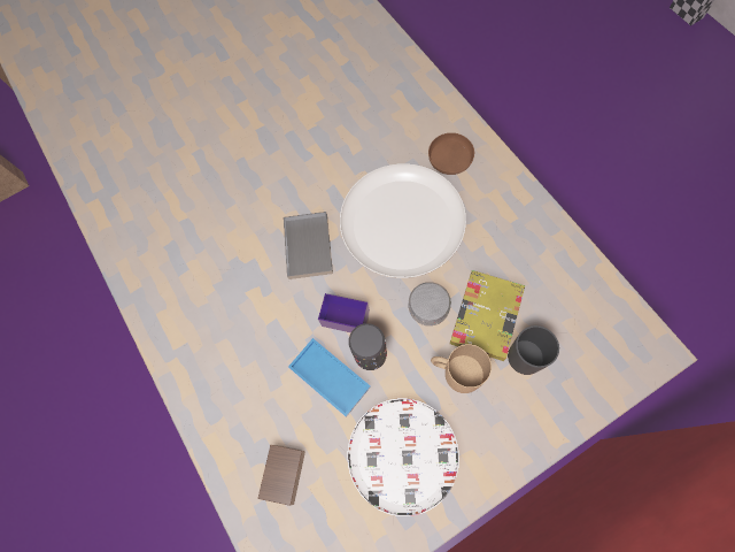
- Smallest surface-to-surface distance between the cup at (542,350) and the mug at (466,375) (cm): 4.9
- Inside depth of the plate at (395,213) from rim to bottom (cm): 2.7
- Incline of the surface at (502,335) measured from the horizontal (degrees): 0
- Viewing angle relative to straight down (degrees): 20
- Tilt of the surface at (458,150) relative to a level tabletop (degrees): 1
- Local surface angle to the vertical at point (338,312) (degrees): 89
